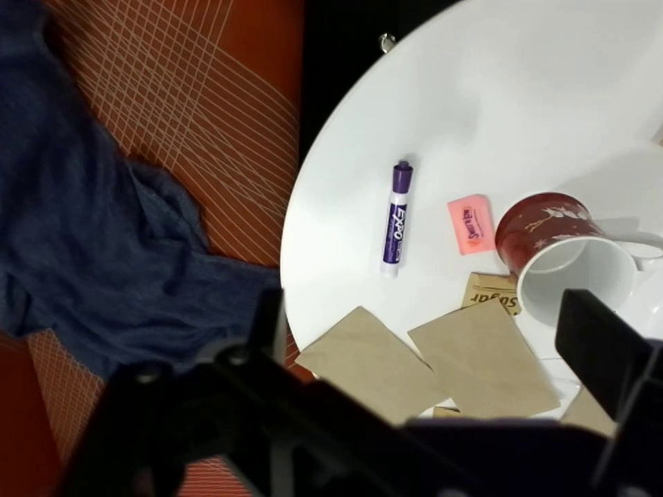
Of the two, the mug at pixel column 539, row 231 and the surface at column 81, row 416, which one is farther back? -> the surface at column 81, row 416
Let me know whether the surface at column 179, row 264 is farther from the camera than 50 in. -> no
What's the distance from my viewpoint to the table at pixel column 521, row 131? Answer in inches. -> 17.7 in
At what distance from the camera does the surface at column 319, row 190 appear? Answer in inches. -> 19.1 in
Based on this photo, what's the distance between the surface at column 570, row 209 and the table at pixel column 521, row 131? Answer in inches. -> 3.2 in
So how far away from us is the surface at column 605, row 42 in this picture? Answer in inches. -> 16.1 in
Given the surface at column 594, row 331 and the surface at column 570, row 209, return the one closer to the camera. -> the surface at column 594, row 331
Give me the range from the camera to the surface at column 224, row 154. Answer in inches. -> 29.6 in
